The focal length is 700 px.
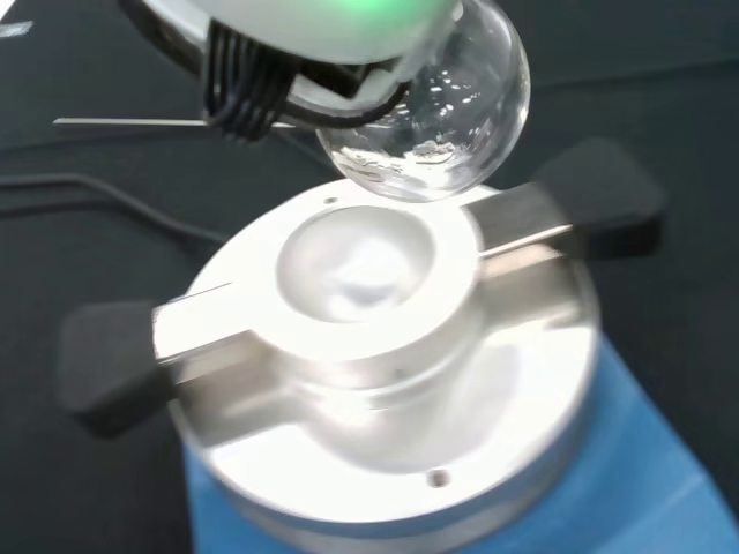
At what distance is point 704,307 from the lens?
0.330m

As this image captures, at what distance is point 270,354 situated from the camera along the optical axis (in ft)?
0.715

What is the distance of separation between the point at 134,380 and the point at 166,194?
0.252 meters

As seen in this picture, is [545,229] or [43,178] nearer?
[545,229]

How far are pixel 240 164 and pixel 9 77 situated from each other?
0.814 feet

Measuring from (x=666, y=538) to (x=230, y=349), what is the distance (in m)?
0.140

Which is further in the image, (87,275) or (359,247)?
(87,275)

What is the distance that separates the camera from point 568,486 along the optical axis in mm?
224

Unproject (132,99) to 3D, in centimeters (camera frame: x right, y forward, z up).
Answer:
(-17.5, 51.6, 13.0)

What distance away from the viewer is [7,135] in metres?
0.509

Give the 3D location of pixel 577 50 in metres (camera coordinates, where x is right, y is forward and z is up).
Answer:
(0.138, 0.478, 0.154)

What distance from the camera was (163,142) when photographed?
476 millimetres

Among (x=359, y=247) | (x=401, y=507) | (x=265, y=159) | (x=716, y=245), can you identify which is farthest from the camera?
(x=265, y=159)

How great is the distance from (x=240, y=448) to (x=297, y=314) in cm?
4.6

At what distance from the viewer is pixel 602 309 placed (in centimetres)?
33.7

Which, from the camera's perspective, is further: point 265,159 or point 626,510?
point 265,159

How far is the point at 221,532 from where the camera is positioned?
23.4 cm

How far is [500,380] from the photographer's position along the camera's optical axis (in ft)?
0.713

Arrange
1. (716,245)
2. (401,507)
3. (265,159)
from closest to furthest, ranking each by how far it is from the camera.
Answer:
(401,507)
(716,245)
(265,159)

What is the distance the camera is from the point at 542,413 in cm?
20.8

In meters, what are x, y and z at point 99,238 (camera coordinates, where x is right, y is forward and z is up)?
(-0.162, 0.423, 0.024)

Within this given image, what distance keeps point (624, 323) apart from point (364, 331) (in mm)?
176

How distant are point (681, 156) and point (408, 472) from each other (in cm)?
28.2
